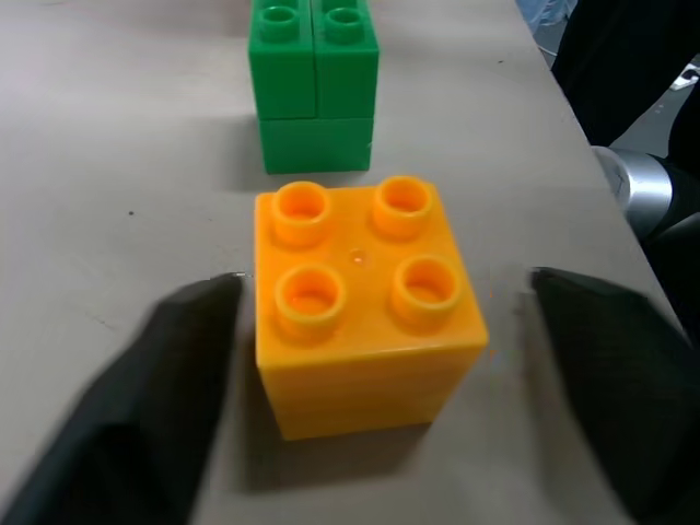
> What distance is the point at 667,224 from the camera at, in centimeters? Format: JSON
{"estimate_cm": 27.1}
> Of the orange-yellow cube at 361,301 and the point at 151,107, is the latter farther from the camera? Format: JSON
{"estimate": true}
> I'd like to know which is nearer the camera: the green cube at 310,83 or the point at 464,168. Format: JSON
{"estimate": "green cube at 310,83"}
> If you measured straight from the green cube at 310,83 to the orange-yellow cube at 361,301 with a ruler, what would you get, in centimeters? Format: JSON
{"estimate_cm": 6.2}
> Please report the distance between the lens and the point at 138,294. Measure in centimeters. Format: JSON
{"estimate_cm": 9.8}
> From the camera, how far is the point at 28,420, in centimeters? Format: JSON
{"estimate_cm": 8.1}
